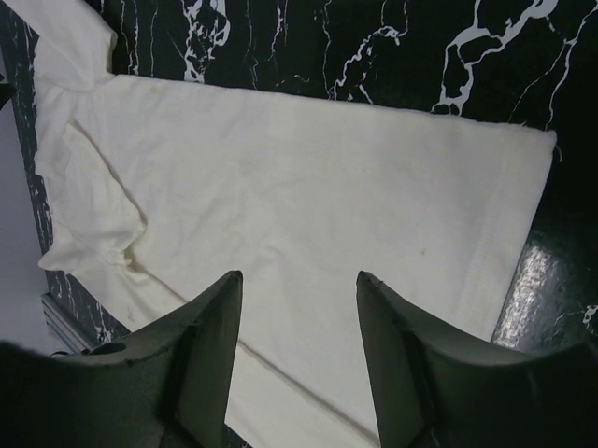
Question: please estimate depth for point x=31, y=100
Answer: 55.5 cm

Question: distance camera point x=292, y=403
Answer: 34.4 cm

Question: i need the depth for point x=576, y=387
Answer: 3.5 cm

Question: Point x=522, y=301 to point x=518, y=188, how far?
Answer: 6.3 cm

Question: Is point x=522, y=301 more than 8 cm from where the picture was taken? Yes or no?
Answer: yes

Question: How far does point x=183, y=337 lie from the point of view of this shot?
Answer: 7.9 cm

